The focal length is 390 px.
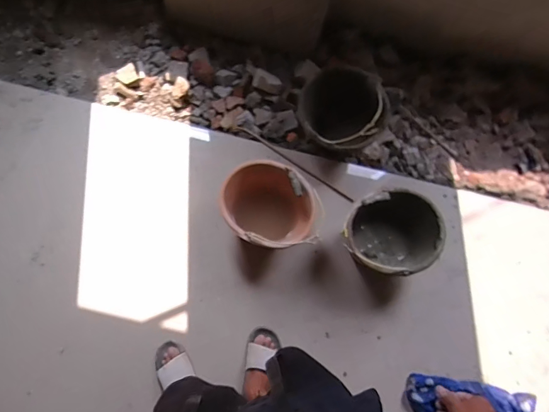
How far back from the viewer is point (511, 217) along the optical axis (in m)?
1.412

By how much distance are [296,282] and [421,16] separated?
3.940ft

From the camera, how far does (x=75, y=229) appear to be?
4.118ft

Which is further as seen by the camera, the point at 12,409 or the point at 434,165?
the point at 434,165

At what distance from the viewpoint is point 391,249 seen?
51.08 inches

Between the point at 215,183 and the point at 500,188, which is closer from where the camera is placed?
the point at 215,183

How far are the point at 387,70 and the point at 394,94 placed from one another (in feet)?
0.944

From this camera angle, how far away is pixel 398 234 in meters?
1.281

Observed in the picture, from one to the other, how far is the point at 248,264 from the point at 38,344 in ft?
2.360

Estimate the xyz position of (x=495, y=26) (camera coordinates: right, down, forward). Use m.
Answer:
(0.795, -0.652, 1.520)

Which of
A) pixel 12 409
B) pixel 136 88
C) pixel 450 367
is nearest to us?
pixel 12 409

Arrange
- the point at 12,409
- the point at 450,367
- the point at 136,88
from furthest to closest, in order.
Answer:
the point at 136,88 > the point at 450,367 > the point at 12,409

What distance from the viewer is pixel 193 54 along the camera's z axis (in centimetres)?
146.1

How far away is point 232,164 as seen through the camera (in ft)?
4.533

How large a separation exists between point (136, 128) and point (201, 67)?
13.60 inches

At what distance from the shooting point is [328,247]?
4.320ft

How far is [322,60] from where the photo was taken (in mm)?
1469

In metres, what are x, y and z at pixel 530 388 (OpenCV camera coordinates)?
(0.791, 0.571, 1.275)

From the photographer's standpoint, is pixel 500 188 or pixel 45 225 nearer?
pixel 45 225

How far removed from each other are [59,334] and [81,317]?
0.083 meters

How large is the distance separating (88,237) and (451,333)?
125.9 cm

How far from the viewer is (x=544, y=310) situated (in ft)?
4.524

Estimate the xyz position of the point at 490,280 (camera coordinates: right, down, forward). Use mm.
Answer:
(719, 251, 1376)
